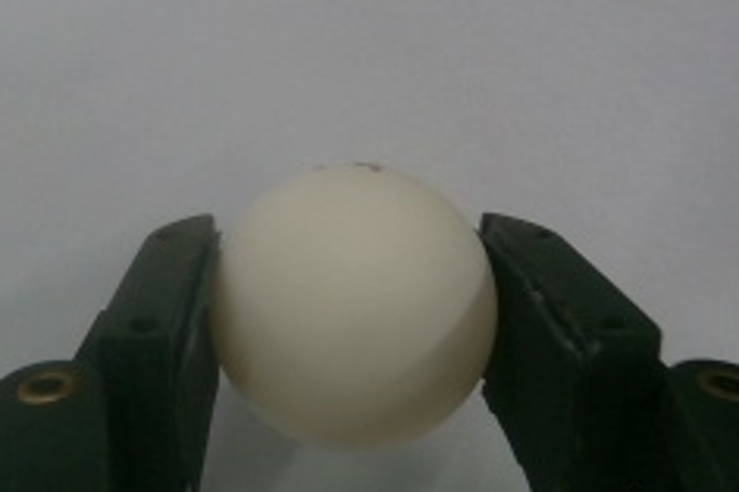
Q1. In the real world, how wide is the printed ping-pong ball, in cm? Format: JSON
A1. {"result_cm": 3}

